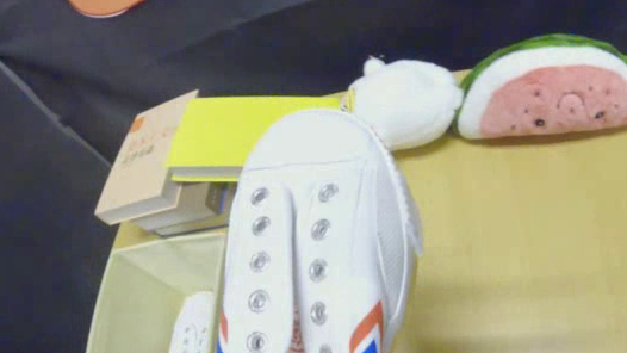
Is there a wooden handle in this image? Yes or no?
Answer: no
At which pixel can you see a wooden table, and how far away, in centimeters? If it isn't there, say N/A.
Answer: (608,280), 37 centimetres
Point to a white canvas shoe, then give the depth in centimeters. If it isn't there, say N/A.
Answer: (310,256), 14 centimetres
